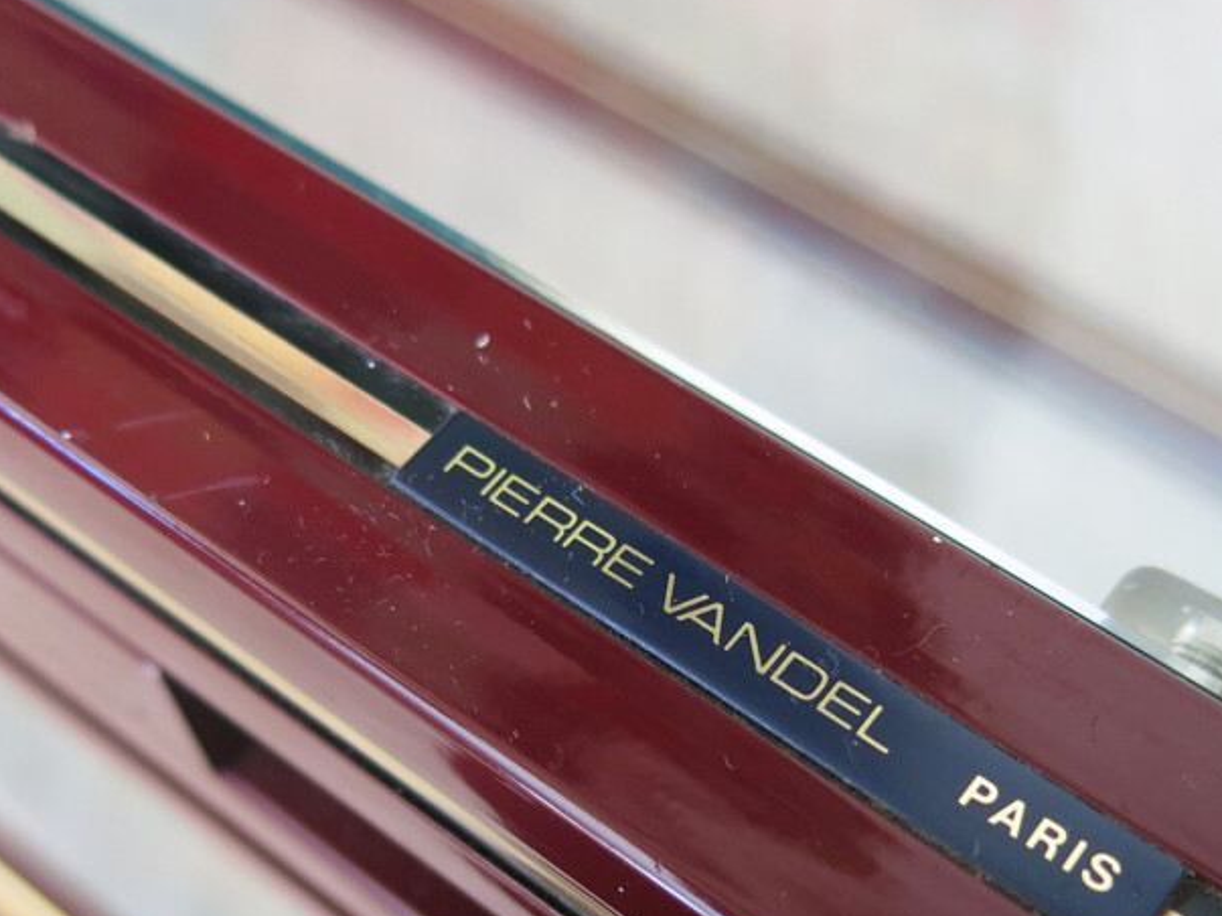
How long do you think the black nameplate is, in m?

about 0.05 meters

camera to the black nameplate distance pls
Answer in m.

about 0.14 meters

